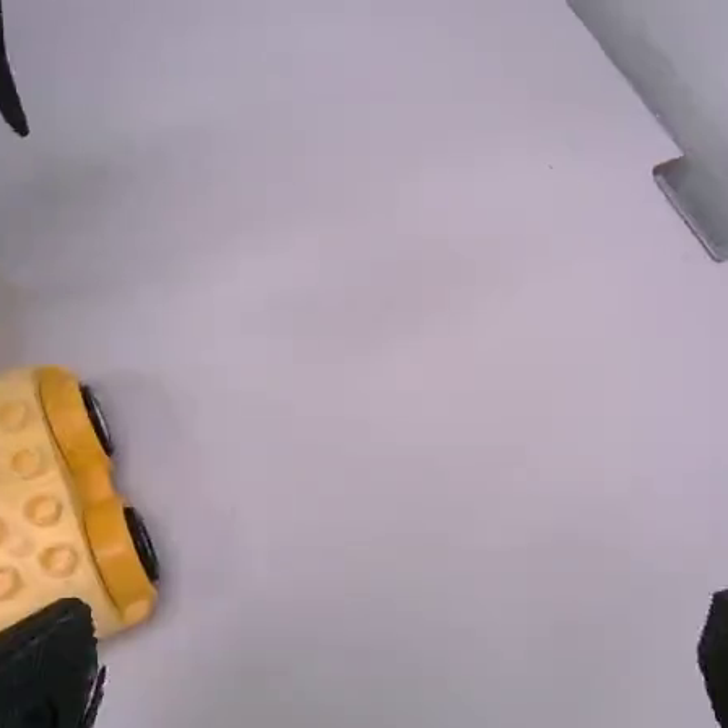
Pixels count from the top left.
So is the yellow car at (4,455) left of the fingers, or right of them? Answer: left
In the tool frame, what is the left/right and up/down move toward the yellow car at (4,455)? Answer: left 4.9 in, then down 1.1 in
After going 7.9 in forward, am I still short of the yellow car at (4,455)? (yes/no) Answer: no
